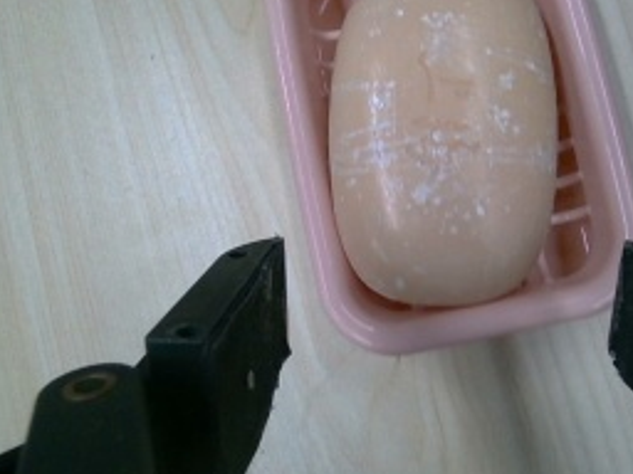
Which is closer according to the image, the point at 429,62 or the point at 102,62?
the point at 429,62

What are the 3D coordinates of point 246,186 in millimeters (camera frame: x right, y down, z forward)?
(-22, -17, 181)

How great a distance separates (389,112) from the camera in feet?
0.418

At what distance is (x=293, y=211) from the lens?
0.177 m

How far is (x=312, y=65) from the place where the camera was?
0.482ft

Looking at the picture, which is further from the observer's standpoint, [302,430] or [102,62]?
[102,62]

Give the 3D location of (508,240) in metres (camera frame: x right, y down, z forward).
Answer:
(0.045, 0.001, 0.121)

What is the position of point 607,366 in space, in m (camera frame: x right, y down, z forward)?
(0.086, 0.039, 0.149)

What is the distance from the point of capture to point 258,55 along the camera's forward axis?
18.5 cm

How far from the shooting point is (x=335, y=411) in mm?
167

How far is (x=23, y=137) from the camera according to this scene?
202 mm

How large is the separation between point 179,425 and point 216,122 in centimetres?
13.3

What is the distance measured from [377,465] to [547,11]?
0.463 ft

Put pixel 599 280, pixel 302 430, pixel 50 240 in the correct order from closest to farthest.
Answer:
pixel 599 280 → pixel 302 430 → pixel 50 240

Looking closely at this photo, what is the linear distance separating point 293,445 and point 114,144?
116 mm

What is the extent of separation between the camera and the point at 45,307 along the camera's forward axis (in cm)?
19.4

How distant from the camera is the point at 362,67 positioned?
132mm

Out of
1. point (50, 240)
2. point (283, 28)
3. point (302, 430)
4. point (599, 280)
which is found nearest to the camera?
point (599, 280)

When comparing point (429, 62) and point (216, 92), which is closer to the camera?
point (429, 62)

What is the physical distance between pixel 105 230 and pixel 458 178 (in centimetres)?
12.5

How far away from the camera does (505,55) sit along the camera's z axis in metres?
0.122
